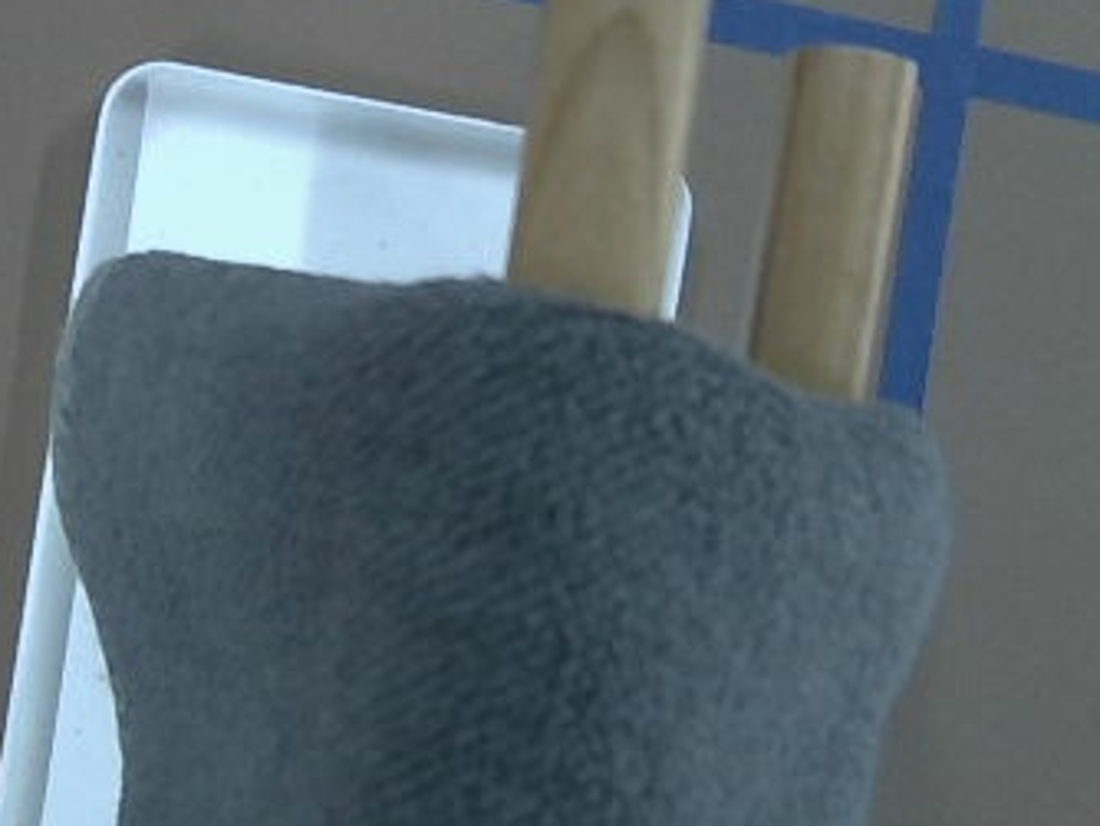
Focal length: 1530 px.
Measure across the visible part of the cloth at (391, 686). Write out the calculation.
Actual size: about 7.6 cm
Edge pixels: (113, 686), (900, 686)
Size in pixels = 900 - 113 = 787 px
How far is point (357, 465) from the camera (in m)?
0.126
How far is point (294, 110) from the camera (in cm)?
26.3
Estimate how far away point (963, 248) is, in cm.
29.8
